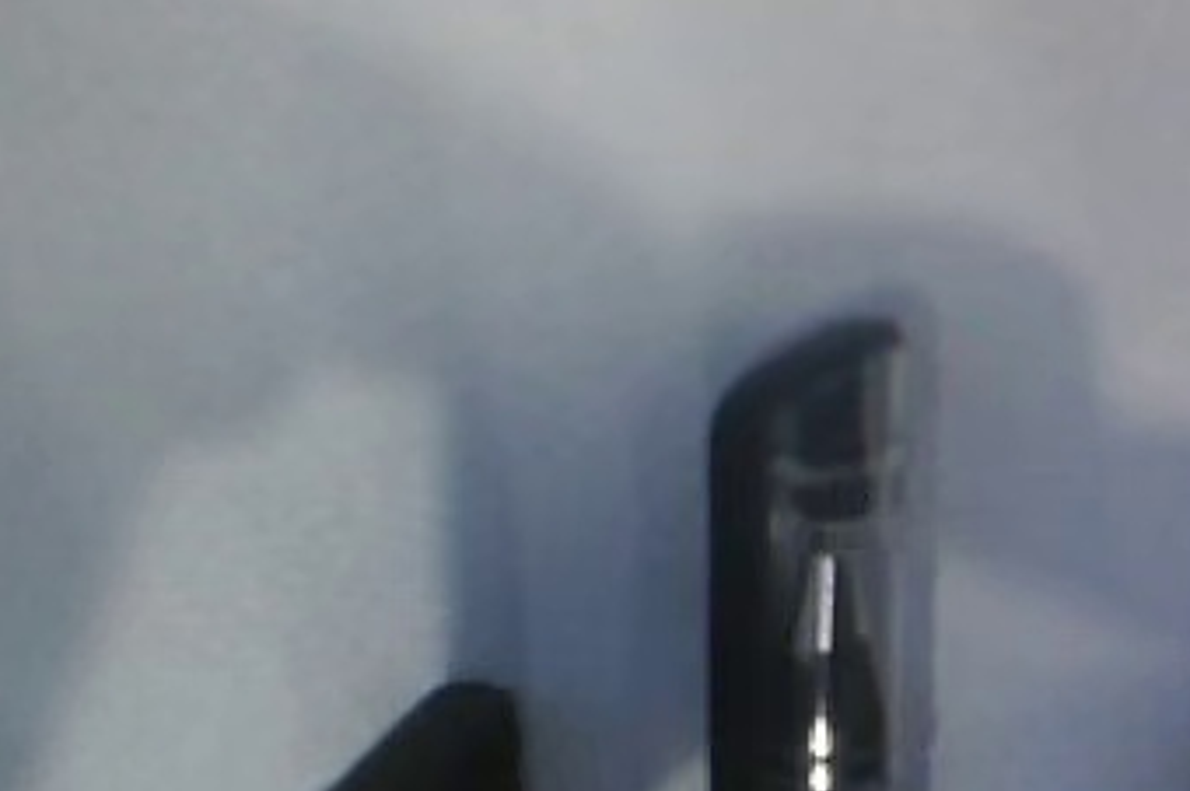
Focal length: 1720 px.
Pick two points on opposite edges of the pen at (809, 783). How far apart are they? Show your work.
Actual size ≈ 1.3 cm
Opposite edges: (712, 783), (901, 783)
Apparent size = 901 − 712 = 189 px
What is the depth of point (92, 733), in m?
0.114
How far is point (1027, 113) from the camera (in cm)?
10.6
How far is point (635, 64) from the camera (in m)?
0.104
